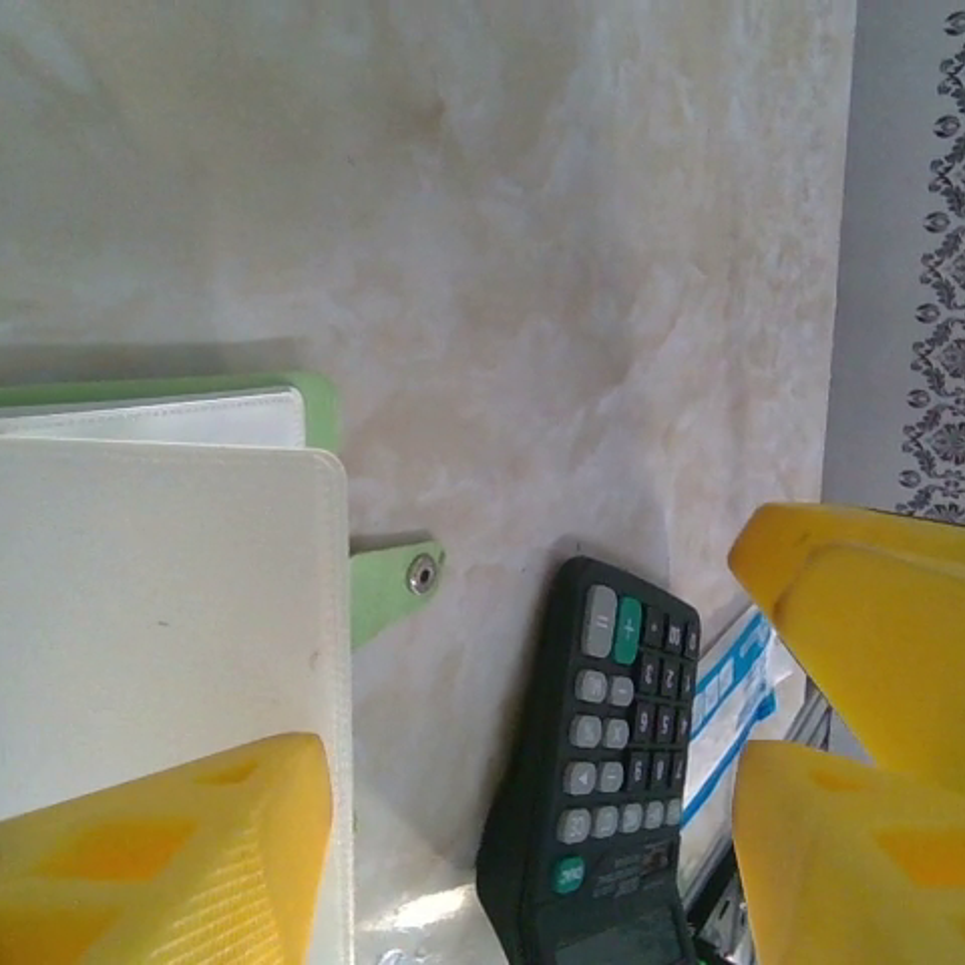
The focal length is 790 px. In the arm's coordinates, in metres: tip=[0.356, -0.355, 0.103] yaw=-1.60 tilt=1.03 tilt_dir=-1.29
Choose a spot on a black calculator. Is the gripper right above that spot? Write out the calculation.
Black calculator: pixel (575, 863)
Where the gripper would land: (166, 648)
Gap right in the picture ≈ 0.118 m
Gap up in the picture ≈ -0.107 m
Picture right, in the arm's axes = (cos(yaw), sin(yaw)) = (cos(-1.60), sin(-1.60)) = (-0.029, -1.000)
Picture up, in the arm's axes = (-sin(yaw), cos(yaw)) = (1.000, -0.029)
Move = gap right × picture right + gap up × picture up = 0.118 × (-0.029, -1.000) + (-0.107) × (1.000, -0.029) = (-0.110, -0.115) m
Goal = tip + move = (0.356, -0.355) + (-0.110, -0.115) = (0.246, -0.470) m
Distance to move = √((-0.110)² + (-0.115)²) = 0.159 m
Lined up (within 0.02 m)? 0.159 ≥ 0.02, so no
